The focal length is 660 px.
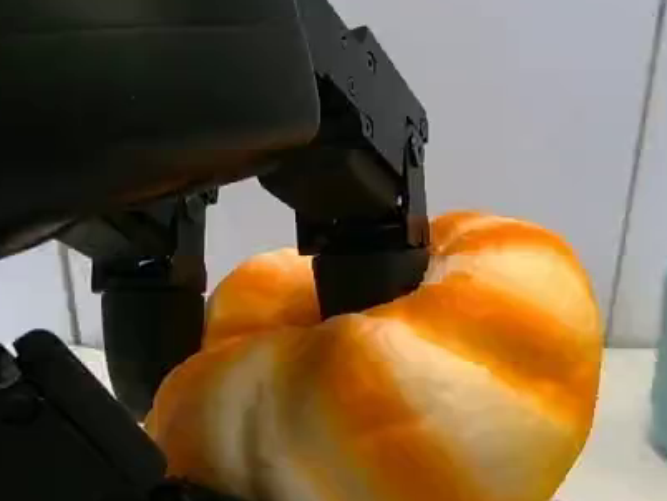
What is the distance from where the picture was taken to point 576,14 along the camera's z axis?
41.2 cm

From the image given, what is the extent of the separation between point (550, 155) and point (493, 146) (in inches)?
1.50

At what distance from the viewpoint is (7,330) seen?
19.88 inches

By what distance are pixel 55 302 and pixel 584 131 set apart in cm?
40.2

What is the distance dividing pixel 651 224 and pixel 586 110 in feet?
0.315

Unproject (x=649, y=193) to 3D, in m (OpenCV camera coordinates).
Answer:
(0.215, -0.039, 0.449)

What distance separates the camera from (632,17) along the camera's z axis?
1.349ft

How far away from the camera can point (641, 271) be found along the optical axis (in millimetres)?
470

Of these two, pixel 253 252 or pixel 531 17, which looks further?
pixel 253 252

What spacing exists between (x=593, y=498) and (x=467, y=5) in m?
0.294

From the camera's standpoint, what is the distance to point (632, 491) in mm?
312

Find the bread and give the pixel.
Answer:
[402, 392]

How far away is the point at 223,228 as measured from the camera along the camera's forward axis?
18.68 inches

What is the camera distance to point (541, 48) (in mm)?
421

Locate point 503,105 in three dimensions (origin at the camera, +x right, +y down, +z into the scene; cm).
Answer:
(11.0, -9.4, 43.4)

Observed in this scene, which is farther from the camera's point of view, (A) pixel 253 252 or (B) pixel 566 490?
(A) pixel 253 252

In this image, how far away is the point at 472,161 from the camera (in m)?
0.448
